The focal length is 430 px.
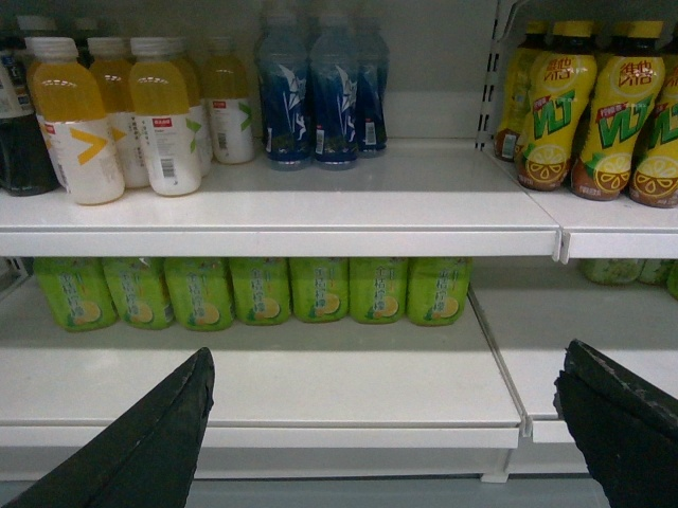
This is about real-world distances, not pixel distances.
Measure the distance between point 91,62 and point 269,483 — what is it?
2.138ft

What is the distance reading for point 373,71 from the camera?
0.649 m

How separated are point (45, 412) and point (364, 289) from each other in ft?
1.614

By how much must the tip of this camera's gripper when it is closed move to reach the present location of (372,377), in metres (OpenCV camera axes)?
(0.030, 0.152, 0.542)

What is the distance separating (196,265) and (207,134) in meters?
0.196

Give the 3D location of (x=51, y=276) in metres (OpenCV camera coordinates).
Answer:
(-0.460, 0.023, 0.659)

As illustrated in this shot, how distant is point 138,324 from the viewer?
2.356ft

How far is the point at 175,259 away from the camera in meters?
0.650

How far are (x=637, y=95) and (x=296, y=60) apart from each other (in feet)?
1.409

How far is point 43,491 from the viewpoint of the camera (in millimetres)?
61

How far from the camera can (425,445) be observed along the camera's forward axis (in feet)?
1.917

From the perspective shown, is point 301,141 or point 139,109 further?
point 301,141

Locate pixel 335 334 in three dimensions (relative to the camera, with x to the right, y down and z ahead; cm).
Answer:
(-1.9, 12.3, 72.0)

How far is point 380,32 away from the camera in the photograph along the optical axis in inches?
26.51

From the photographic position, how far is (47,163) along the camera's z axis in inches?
22.14

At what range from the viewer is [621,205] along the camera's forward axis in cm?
54.2

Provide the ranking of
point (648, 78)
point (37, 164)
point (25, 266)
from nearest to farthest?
point (648, 78)
point (37, 164)
point (25, 266)

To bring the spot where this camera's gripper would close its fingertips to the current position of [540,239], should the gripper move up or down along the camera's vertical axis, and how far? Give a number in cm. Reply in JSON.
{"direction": "up", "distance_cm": 4.9}

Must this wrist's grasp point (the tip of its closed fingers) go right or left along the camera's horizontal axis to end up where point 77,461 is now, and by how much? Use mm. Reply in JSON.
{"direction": "left", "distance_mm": 51}

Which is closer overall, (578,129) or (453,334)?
(578,129)

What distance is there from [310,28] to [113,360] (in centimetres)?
58.2

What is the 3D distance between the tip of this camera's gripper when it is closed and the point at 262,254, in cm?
39.9

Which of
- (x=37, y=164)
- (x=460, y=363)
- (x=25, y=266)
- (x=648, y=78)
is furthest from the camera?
(x=25, y=266)

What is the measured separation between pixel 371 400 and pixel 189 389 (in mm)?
556

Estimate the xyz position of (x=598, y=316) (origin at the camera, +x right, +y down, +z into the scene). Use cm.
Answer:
(45.3, 9.9, 76.1)

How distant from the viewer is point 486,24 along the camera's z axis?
2.234 ft

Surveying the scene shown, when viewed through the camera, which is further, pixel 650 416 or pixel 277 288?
pixel 277 288
